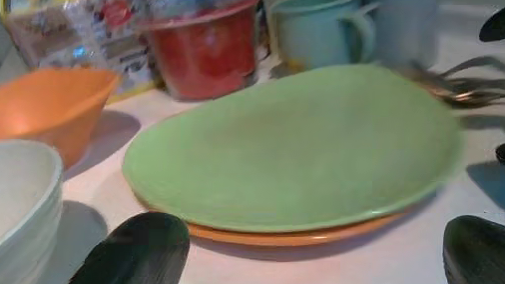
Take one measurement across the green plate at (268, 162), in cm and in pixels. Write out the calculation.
True size ≈ 20.3 cm
Edges: (137, 195), (452, 116)
Apparent size = sqrt((452 - 137)^2 + (195 - 116)^2) = 325 px
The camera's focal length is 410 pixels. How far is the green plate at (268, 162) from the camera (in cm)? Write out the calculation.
Depth = focal length * true size / apparent size = 410 * 20.3 / 325 = 25.6 cm
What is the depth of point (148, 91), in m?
0.490
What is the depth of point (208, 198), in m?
0.244
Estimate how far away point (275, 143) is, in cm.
29.9
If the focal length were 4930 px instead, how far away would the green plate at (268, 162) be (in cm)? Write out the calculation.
Depth = focal length * true size / apparent size = 4930 * 20.3 / 325 = 307.9 cm
